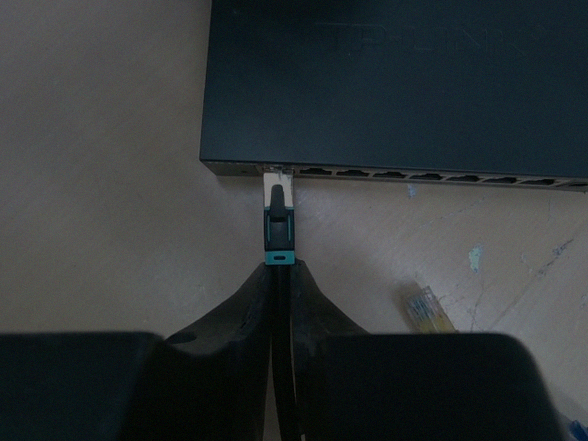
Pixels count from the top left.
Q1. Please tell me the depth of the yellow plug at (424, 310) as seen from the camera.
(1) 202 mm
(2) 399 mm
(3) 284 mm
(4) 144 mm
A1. (4)

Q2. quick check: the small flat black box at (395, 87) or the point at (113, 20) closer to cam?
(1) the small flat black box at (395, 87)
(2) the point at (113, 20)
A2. (1)

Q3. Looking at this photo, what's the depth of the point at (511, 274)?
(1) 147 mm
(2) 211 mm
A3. (1)

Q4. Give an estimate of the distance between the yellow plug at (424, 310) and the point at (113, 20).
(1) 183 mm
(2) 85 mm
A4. (1)

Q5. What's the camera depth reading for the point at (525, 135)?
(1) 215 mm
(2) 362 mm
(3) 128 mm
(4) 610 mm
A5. (3)

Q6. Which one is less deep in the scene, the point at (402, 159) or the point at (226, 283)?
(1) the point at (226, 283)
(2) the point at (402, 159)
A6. (2)

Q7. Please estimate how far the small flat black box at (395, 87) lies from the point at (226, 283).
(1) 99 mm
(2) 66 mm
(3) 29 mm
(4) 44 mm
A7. (1)

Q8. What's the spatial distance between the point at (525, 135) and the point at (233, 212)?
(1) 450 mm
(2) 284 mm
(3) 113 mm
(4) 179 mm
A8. (3)

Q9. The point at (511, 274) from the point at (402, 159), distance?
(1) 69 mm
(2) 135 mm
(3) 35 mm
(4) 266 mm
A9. (1)

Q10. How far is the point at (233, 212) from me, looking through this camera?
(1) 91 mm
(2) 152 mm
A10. (2)

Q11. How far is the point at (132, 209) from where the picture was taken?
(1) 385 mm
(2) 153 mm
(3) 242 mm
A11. (2)

